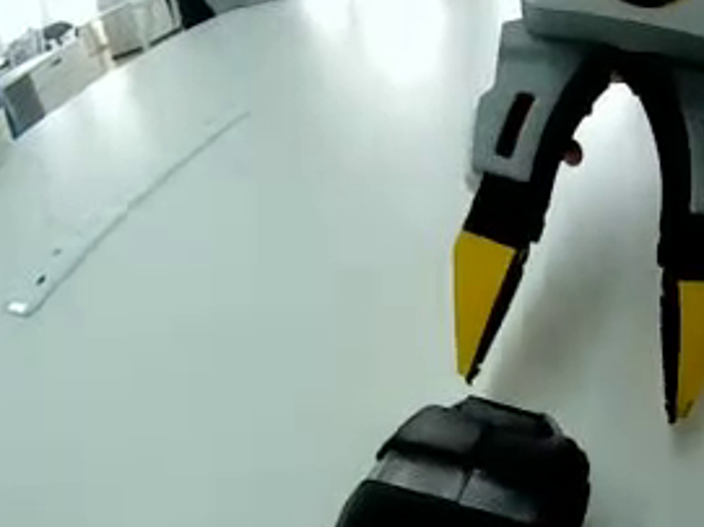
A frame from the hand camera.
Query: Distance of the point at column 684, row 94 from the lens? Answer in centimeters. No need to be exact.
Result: The depth is 16cm.
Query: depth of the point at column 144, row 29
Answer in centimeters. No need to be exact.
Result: Estimated at 494cm.
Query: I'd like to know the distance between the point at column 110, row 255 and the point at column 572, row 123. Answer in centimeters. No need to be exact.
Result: About 32cm.
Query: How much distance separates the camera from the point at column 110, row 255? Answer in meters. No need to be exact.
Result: The camera is 0.38m from the point at column 110, row 255.
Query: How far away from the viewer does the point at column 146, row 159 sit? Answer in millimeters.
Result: Estimated at 509mm.
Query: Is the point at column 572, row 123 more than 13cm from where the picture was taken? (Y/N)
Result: Y
